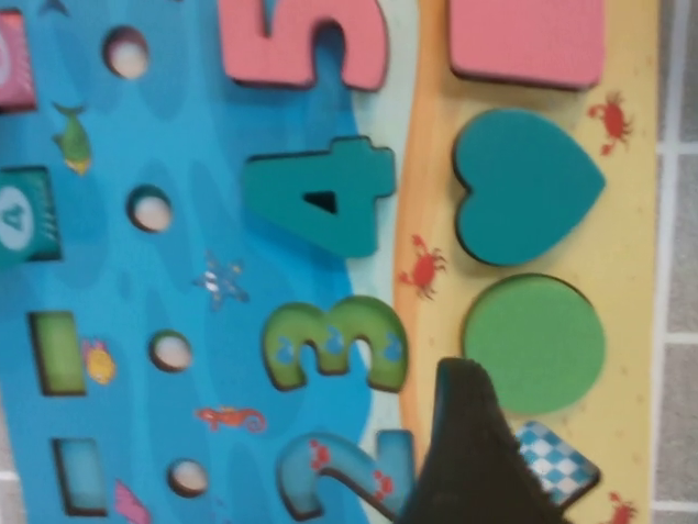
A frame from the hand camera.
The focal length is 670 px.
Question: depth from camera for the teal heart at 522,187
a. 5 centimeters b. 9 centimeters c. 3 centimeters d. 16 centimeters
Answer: d

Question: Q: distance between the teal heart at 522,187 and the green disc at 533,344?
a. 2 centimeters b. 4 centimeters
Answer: b

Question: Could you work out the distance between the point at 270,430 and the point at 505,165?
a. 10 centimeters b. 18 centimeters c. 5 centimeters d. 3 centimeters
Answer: a

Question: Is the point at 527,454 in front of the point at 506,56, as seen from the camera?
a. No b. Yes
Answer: a

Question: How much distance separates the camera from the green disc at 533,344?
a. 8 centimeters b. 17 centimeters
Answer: b

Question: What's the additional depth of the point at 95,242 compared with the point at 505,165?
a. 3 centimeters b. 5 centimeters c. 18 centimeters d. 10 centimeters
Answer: a

